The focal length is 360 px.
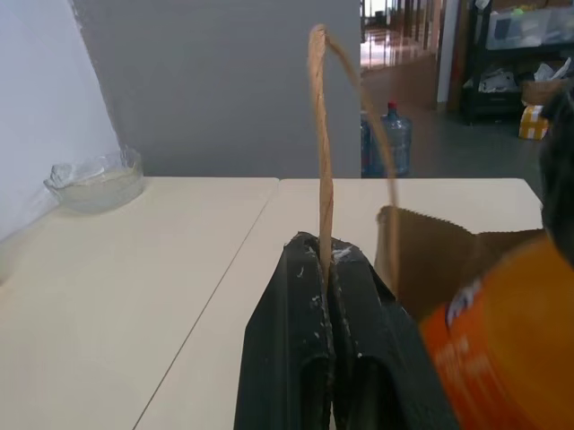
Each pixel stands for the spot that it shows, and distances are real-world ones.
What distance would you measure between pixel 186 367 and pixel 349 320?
301mm

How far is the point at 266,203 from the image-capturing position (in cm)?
57.6

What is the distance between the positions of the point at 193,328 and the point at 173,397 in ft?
0.255

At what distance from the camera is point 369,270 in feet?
0.243

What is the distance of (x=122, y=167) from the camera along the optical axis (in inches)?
28.41

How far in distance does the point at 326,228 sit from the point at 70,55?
81.0 cm

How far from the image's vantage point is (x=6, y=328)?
0.389m

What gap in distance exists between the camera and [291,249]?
0.264 feet

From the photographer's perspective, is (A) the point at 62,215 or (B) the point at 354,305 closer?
(B) the point at 354,305

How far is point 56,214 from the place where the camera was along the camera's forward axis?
0.634 meters

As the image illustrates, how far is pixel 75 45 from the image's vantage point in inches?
27.39

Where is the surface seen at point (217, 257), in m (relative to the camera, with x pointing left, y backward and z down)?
(0.093, -0.465, 0.054)

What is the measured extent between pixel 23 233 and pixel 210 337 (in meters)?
0.448

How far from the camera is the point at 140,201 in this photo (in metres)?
0.645

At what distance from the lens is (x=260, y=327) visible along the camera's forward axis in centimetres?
6.6

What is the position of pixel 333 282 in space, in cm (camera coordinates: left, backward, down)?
(-0.9, -7.1, 1.3)

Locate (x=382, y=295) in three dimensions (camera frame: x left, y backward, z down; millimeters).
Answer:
(-18, -69, 15)
